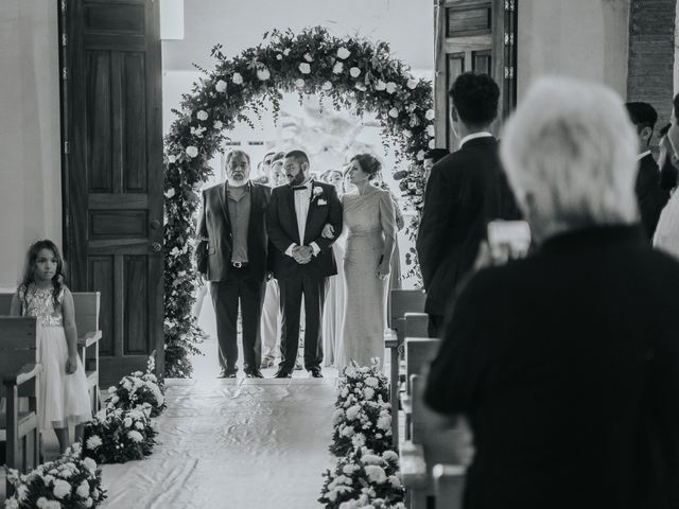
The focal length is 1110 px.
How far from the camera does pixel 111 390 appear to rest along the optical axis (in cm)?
721

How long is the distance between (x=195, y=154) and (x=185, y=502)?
4.45 meters

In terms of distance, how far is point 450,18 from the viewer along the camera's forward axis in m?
8.47

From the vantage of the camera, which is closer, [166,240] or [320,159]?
[166,240]

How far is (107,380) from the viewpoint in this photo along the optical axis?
8.51 m

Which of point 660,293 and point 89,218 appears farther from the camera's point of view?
point 89,218

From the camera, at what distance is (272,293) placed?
35.7ft

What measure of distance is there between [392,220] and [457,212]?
15.2 ft

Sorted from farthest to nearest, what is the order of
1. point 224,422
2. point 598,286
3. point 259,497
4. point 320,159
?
point 320,159, point 224,422, point 259,497, point 598,286

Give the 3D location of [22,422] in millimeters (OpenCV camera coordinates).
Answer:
(-1603, 851, 5602)

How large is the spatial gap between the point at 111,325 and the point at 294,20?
279 inches

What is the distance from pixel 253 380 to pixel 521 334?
24.5 feet

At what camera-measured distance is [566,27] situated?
8.51m

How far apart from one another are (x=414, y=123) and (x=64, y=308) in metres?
4.24

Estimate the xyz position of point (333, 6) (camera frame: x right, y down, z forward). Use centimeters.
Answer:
(-8, -325, 1450)

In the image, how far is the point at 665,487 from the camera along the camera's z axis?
5.80ft

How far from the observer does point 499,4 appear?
827 centimetres

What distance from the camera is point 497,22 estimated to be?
326 inches

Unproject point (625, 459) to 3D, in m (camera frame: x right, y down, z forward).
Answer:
(0.44, 0.32, 1.70)

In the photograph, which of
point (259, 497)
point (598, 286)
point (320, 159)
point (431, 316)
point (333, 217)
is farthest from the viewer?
point (320, 159)

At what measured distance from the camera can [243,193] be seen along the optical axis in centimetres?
934

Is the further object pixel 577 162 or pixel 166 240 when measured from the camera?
pixel 166 240

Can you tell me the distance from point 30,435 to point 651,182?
3428 mm
